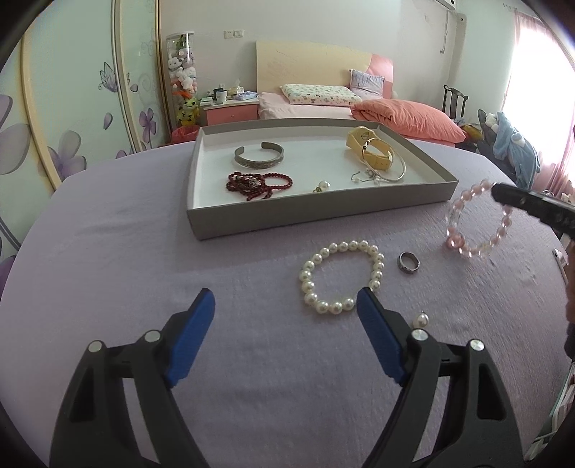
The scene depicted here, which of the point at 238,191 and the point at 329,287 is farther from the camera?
the point at 238,191

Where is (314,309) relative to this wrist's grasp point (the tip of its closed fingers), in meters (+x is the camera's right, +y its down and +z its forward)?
(0.019, 0.017, 0.017)

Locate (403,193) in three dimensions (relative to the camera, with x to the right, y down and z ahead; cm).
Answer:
(12.4, -4.4, 20.9)

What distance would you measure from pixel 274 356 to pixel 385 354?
0.074 m

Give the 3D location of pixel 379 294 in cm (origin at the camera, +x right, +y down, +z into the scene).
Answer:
(7.2, 4.6, 15.6)

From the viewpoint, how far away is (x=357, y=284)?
16.1 cm

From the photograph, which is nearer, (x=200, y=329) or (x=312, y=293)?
(x=200, y=329)

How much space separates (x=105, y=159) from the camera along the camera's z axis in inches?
30.75

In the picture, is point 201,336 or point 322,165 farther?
point 322,165

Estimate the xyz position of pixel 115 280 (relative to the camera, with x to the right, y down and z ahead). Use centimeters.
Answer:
(-15.0, 4.0, 14.8)

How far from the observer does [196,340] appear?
0.084 m

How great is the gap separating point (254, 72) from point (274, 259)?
7.060 ft

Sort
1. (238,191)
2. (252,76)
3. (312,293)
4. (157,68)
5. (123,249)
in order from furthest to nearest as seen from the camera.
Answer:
(252,76) → (157,68) → (238,191) → (123,249) → (312,293)

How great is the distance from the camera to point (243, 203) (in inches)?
6.57

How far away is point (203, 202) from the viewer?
21.4 cm

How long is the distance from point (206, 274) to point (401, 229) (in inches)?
7.45

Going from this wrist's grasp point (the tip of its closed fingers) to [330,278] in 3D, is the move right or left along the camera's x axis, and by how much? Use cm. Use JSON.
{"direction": "right", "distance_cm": 3.3}

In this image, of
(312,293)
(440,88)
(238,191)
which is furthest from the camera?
(440,88)

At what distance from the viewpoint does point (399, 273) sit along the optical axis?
0.555 feet

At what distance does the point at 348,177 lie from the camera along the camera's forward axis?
0.263 m

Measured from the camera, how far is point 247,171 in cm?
26.0

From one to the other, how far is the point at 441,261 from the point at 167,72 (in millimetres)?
2233

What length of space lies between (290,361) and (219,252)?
10.3cm

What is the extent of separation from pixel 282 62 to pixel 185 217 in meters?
2.085

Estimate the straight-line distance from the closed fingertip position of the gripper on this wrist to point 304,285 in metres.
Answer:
0.027

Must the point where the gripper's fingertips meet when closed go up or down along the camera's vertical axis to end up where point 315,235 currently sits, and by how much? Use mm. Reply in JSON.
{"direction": "up", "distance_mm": 34}

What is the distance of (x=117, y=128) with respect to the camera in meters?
0.869
